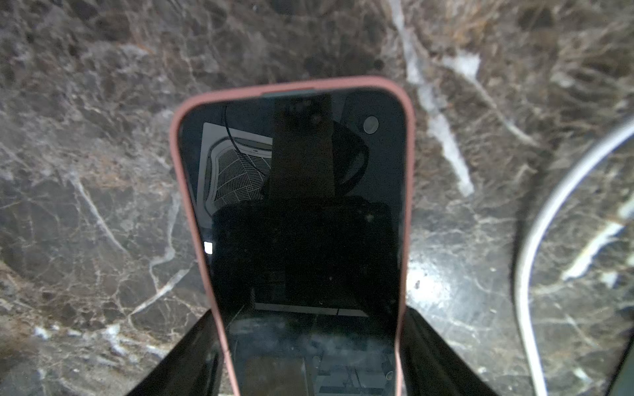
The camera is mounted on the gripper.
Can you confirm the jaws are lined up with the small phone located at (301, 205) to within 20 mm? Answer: No
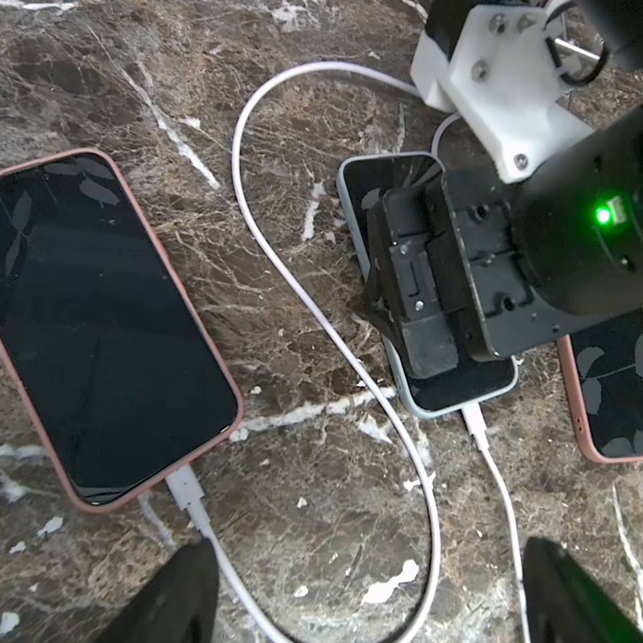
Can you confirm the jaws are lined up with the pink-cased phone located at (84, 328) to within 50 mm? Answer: No
